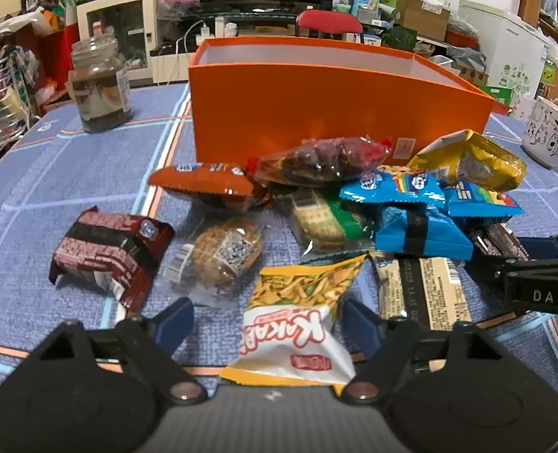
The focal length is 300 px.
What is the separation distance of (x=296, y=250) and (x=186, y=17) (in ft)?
5.264

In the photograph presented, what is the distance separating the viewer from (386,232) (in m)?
0.177

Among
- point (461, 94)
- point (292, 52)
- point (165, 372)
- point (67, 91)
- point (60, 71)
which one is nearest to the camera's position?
point (165, 372)

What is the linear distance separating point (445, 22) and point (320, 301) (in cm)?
191.5

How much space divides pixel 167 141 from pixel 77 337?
0.282 metres

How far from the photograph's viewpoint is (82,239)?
0.549ft

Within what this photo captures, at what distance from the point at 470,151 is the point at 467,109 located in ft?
0.272

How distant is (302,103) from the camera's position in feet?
0.702

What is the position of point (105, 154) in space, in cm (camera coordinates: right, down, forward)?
(-19.8, -8.3, 29.7)

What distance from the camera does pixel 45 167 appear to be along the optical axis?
0.917 feet

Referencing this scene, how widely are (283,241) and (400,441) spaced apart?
0.174 meters

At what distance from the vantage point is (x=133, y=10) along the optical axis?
1.164 meters

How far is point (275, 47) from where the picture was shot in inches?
12.67

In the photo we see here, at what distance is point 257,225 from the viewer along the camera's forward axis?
211 mm

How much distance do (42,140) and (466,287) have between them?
54.3 centimetres

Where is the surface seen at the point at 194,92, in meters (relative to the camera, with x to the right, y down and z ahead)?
(-0.061, -0.097, 0.197)

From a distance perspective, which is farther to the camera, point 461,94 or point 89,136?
point 89,136

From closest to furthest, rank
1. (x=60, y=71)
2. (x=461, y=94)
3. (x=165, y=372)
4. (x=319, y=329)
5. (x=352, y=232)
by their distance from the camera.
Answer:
1. (x=165, y=372)
2. (x=319, y=329)
3. (x=352, y=232)
4. (x=461, y=94)
5. (x=60, y=71)

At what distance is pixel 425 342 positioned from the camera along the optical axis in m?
0.083

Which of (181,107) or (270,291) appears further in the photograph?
(181,107)

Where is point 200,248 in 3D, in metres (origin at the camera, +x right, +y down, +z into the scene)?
(-0.045, 0.012, 0.170)

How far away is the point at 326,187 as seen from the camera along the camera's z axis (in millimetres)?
220

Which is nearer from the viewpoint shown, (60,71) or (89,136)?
(89,136)
